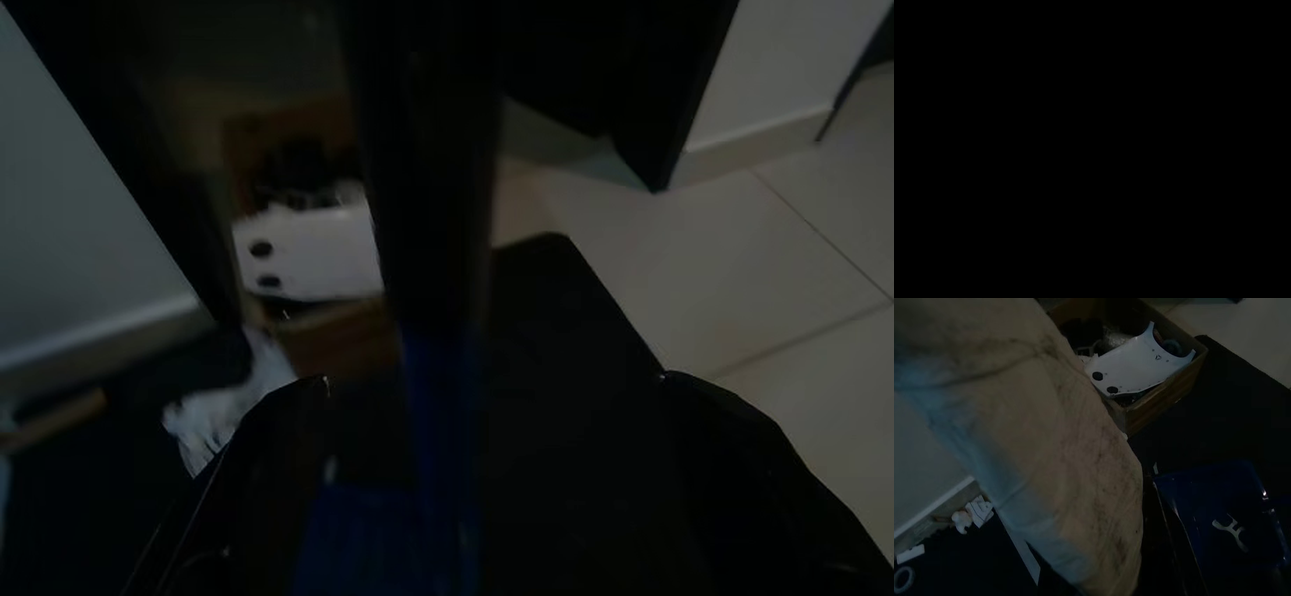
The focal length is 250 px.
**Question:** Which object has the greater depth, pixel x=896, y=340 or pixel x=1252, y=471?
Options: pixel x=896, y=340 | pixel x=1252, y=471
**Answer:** pixel x=1252, y=471

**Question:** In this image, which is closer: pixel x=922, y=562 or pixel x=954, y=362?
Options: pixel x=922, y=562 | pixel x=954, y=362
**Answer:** pixel x=954, y=362

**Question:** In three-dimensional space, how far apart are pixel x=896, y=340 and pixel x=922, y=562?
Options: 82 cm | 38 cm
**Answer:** 82 cm

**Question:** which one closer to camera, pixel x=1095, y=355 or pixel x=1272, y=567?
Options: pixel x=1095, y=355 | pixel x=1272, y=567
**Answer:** pixel x=1272, y=567

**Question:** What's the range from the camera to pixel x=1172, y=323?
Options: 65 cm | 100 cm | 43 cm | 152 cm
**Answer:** 65 cm

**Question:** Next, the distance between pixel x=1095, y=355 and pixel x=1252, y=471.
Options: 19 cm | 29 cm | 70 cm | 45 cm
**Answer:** 45 cm

